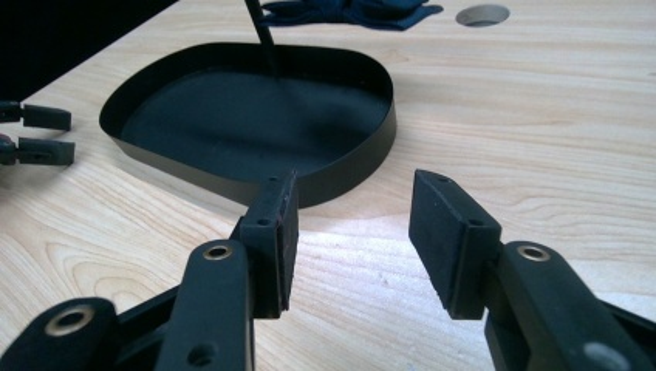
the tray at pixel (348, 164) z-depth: 0.20m
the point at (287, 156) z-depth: 0.26m
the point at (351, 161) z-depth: 0.20m
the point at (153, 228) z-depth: 0.24m
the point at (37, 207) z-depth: 0.29m
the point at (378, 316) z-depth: 0.17m
